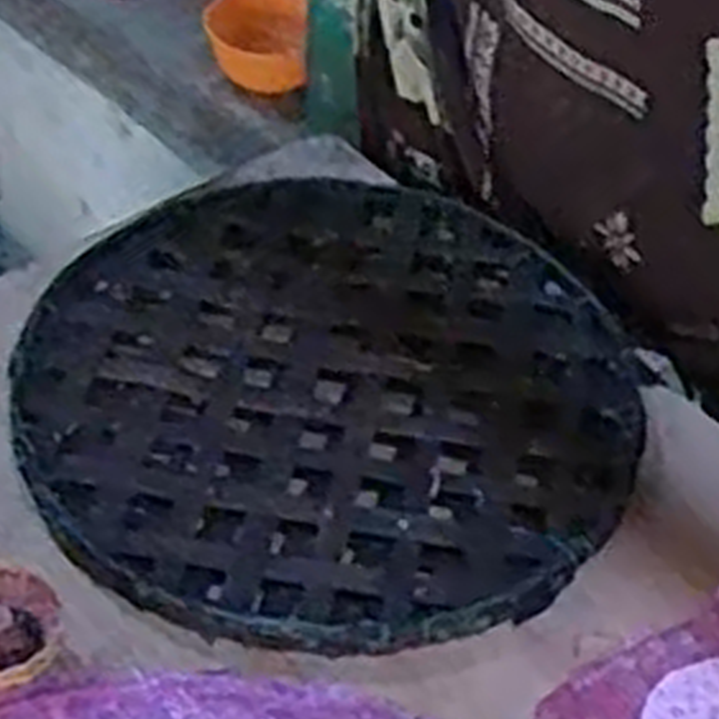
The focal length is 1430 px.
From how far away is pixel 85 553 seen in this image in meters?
0.71

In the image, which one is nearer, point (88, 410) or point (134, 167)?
point (88, 410)

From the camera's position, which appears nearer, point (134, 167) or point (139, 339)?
point (139, 339)

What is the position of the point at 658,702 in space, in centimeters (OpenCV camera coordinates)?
(14.5, 16.6, 69.2)

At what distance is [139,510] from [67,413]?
0.258ft

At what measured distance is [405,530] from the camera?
748mm

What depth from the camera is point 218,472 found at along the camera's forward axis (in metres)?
0.76

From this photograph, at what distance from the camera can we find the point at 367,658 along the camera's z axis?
702mm

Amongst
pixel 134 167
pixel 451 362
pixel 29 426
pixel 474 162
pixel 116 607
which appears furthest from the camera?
pixel 134 167

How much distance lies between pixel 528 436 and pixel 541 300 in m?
0.11

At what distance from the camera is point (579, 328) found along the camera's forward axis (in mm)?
869

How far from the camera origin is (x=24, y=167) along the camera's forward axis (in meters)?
1.43

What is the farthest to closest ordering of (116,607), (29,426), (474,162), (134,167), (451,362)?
(134,167) > (474,162) > (451,362) > (29,426) > (116,607)

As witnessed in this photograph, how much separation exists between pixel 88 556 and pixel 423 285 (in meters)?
0.29

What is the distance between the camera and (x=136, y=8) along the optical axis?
1.29m

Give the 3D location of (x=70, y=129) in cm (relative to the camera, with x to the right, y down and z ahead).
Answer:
(-27.4, -21.8, 136.1)

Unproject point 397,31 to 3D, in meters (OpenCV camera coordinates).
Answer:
(0.023, -0.201, 0.892)

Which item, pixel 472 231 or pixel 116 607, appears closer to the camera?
pixel 116 607

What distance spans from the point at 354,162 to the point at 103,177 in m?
0.44

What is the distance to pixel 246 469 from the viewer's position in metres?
0.77

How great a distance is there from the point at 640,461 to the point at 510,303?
0.14m

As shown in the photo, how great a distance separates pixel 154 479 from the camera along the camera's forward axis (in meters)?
0.75

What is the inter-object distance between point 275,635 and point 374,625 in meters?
0.05
